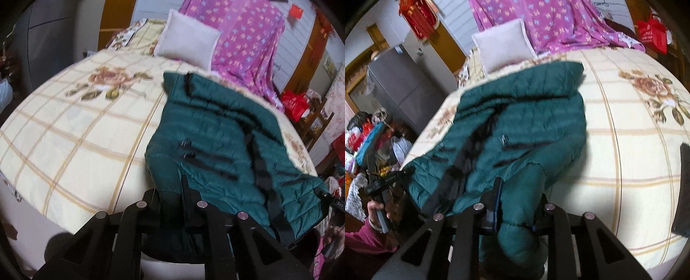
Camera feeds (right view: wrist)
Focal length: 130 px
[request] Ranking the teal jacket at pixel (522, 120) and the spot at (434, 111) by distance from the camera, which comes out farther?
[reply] the spot at (434, 111)
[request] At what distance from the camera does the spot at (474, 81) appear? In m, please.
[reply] 0.929 meters
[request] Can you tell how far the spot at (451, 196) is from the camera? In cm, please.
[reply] 21.9 centimeters
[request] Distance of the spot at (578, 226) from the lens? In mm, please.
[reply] 62 millimeters
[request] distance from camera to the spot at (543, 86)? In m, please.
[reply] 0.274 meters
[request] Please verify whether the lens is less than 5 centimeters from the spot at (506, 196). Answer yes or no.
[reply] no
